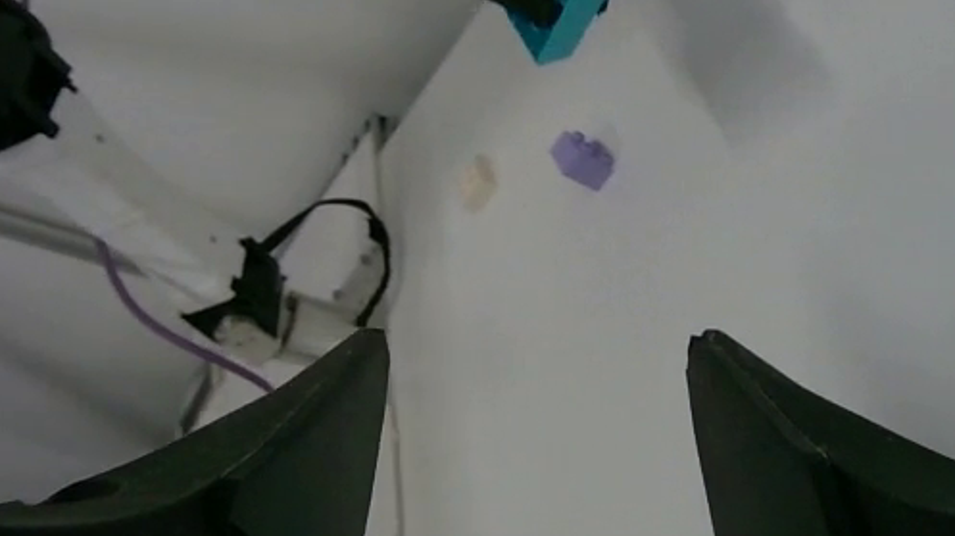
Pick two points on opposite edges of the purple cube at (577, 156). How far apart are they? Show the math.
Actual span ≈ 4.4 cm
Edge pixels: (554, 145), (612, 174)
Apparent span = √((612 - 554)² + (174 - 145)²) = 65 px
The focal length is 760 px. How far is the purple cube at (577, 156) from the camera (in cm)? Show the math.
Distance = focal length × actual span / apparent span = 760 × 4.4 / 65 = 51.4 cm
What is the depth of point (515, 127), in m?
0.641
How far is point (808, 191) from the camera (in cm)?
37.4
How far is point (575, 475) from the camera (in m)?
0.438
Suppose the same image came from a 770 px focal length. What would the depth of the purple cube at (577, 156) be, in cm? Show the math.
Distance = focal length × actual span / apparent span = 770 × 4.4 / 65 = 52.1 cm
